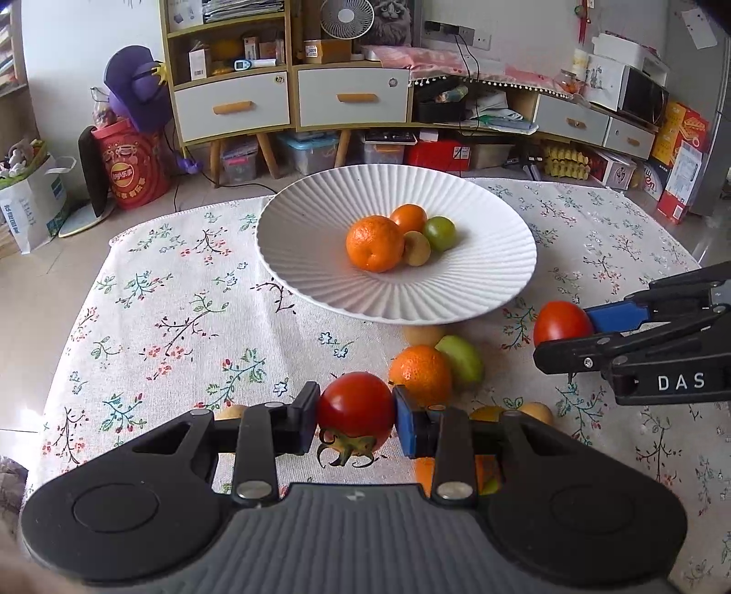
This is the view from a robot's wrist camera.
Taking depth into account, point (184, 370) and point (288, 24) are 39.9 inches apart.
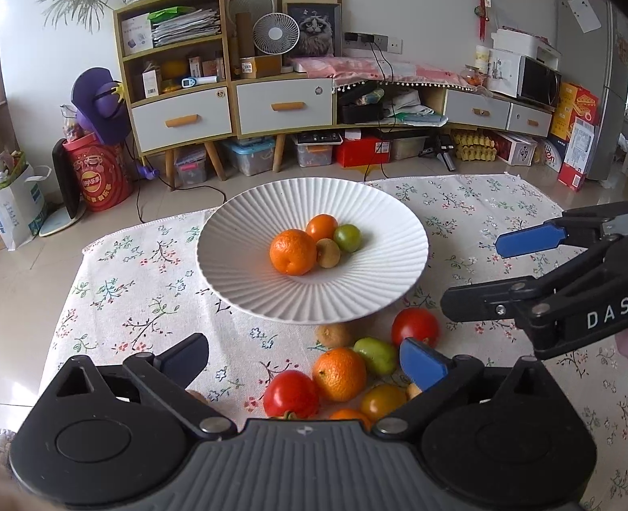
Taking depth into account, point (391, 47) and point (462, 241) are 52.1 inches apart.
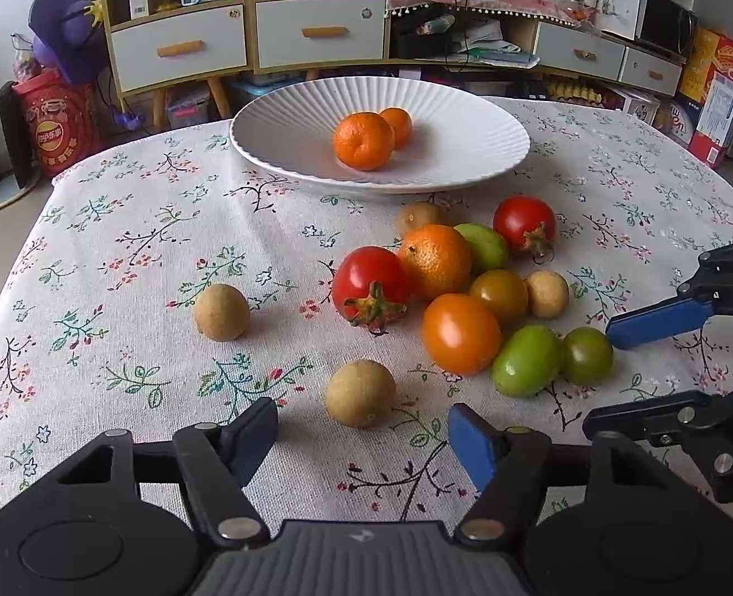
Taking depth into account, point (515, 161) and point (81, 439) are 10.6 inches apart.
